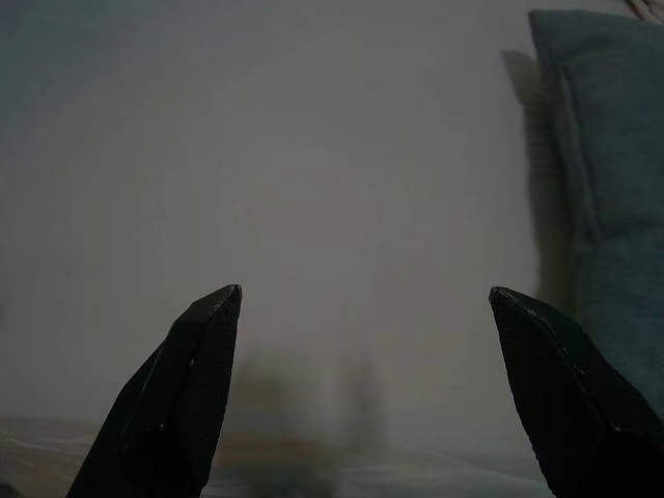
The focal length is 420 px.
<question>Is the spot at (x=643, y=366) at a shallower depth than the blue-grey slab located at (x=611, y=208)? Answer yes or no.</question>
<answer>yes</answer>
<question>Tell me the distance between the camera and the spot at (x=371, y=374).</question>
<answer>26 centimeters</answer>
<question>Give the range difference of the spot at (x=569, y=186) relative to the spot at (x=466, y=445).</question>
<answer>7 centimeters</answer>
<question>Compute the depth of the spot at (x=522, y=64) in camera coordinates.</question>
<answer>46 centimeters</answer>
